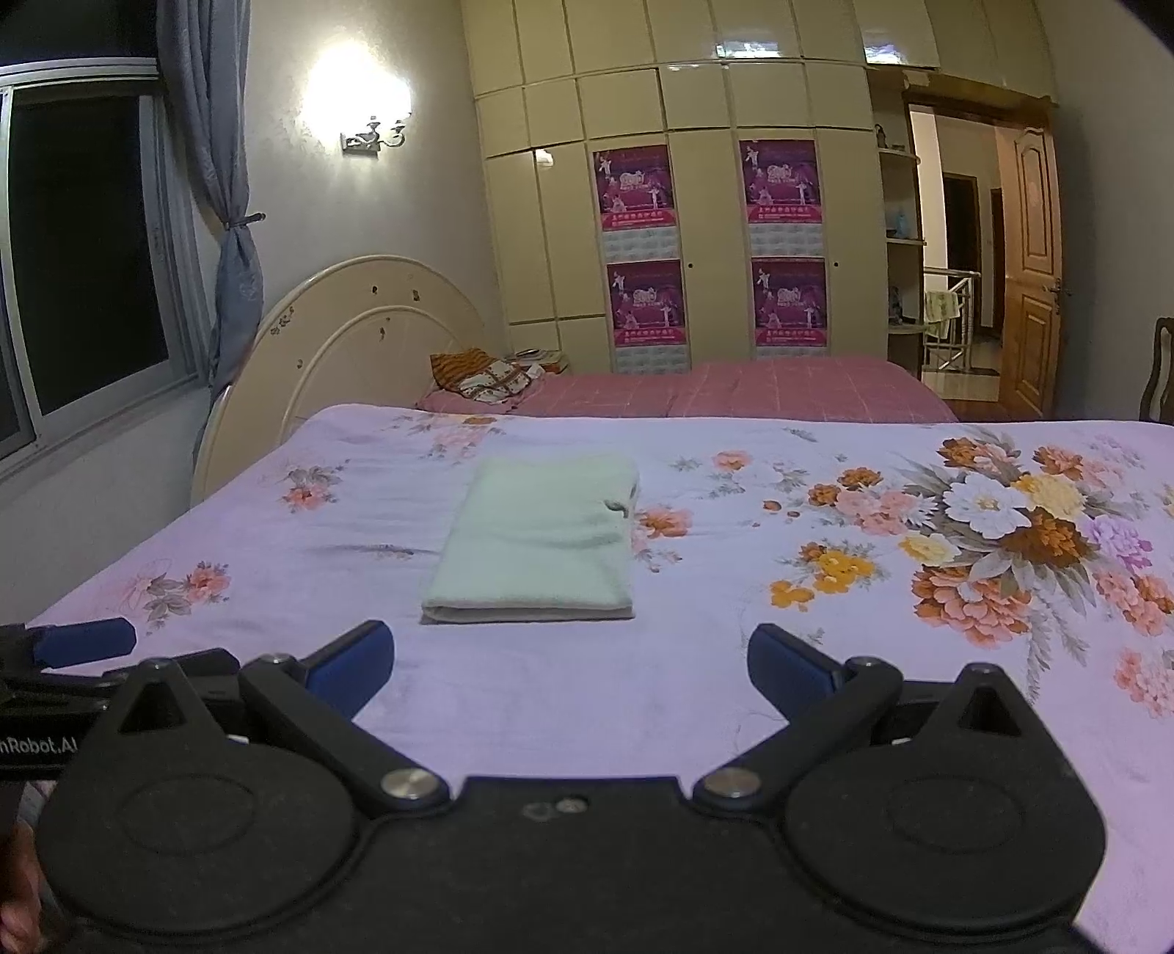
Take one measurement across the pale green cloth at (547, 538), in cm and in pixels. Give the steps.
True span: about 18.3 cm
Opposite edges: (448, 540), (630, 537)
Apparent span = sqrt((630 - 448)^2 + (540 - 537)^2) = 182 px
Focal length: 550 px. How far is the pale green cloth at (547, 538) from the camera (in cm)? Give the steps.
Distance from the camera = focal length * true span / apparent span = 550 * 18.3 / 182 = 55.3 cm
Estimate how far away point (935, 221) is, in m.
4.195
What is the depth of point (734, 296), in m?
2.574
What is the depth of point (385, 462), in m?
0.796
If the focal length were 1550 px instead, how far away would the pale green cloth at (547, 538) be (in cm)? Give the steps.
Distance from the camera = focal length * true span / apparent span = 1550 * 18.3 / 182 = 155.9 cm
